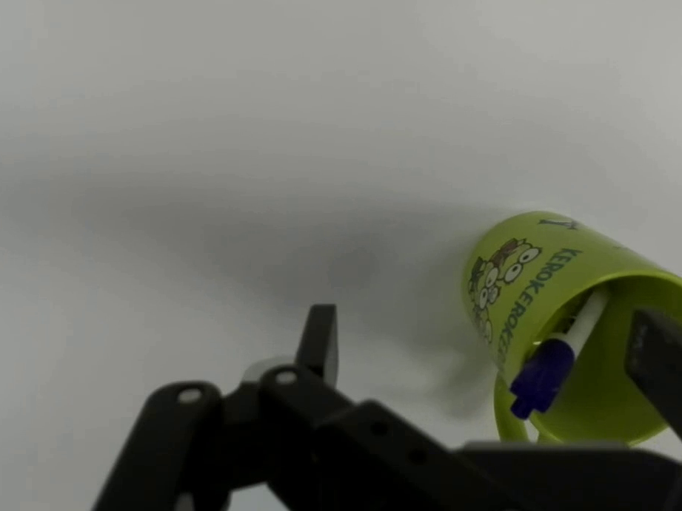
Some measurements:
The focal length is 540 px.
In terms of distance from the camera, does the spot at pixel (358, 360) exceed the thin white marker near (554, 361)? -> yes
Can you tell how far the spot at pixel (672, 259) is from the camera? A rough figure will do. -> approximately 30 centimeters
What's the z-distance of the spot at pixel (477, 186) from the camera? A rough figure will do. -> approximately 28 centimeters
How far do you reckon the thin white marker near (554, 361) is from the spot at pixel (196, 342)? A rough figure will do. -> approximately 19 centimeters
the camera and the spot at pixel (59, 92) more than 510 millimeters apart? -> no
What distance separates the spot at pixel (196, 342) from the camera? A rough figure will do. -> approximately 30 centimeters
